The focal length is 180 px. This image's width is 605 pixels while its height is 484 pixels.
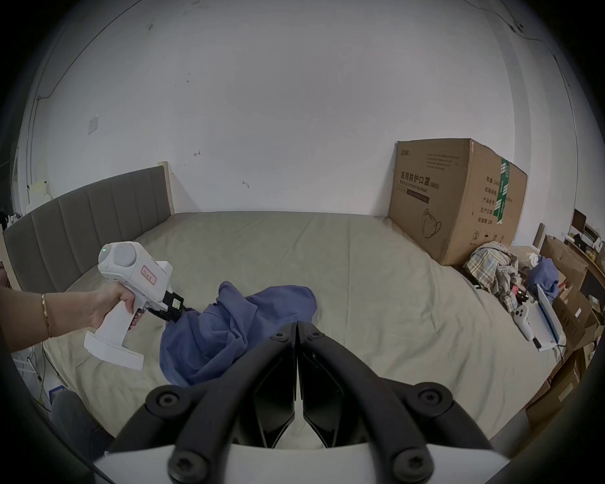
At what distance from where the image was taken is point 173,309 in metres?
0.28

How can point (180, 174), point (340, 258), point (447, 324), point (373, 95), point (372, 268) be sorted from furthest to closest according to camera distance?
point (180, 174)
point (373, 95)
point (340, 258)
point (372, 268)
point (447, 324)

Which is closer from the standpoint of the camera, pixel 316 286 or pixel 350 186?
pixel 316 286

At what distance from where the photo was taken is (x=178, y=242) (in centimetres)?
69.4

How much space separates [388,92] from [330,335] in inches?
50.51

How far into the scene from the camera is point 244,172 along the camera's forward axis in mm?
1055

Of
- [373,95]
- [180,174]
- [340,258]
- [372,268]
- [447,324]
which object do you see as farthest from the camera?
[180,174]

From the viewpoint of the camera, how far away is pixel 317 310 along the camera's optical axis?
0.41m

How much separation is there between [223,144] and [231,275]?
34.84 inches

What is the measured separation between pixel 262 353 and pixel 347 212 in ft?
3.81

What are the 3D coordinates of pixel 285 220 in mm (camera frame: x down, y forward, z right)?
(-111, 961, -90)

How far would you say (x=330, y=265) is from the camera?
58.7 cm

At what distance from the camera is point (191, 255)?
605 millimetres

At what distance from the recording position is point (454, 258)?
585mm

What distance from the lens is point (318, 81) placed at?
80.6 cm

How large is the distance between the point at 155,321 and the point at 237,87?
123.0 centimetres

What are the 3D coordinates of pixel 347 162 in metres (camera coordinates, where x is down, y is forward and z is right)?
(-0.480, 1.026, 0.268)

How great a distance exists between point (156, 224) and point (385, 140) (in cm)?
153.1

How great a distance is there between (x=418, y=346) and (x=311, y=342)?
1.212 ft

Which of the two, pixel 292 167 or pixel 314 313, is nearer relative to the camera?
pixel 314 313

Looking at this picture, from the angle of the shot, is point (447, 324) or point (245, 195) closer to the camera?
point (447, 324)

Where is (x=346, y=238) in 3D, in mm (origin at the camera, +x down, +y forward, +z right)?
(-16, 787, 192)

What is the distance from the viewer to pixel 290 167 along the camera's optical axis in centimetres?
104.5
